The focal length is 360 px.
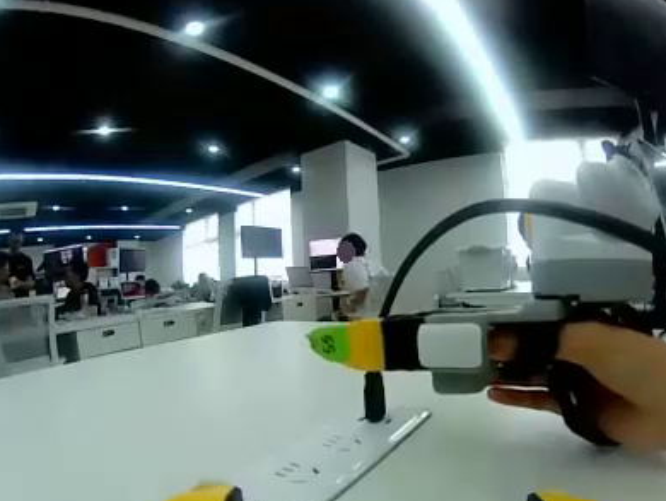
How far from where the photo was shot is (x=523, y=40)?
2.327m

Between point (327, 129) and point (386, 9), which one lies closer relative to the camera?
point (386, 9)

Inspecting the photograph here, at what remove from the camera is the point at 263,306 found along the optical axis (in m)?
2.238

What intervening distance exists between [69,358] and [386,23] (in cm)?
314.6

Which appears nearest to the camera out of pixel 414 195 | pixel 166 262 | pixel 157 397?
pixel 157 397

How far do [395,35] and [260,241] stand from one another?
2513mm

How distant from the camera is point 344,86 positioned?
3441 mm

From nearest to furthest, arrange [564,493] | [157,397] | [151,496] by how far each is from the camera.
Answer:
[564,493]
[151,496]
[157,397]

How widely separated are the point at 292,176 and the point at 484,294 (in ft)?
15.484

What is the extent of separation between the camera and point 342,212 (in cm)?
416.6

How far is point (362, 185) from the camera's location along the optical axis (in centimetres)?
443.4

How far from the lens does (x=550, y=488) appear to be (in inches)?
4.96

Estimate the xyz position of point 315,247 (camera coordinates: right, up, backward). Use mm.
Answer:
(-203, 41, -4111)

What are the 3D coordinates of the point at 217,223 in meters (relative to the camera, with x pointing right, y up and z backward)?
(-1.993, 0.523, -6.050)

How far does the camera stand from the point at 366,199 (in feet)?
14.610

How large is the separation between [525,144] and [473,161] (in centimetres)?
82.3

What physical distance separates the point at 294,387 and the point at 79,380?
34.4 cm

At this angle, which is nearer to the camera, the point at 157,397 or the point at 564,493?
the point at 564,493

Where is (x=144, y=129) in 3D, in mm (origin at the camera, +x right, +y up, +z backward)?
(-2274, 1546, -3767)

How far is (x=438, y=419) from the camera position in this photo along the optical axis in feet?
0.783

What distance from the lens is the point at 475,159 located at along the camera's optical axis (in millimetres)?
4792

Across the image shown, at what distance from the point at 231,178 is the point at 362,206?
8.091 ft

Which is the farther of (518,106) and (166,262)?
(166,262)
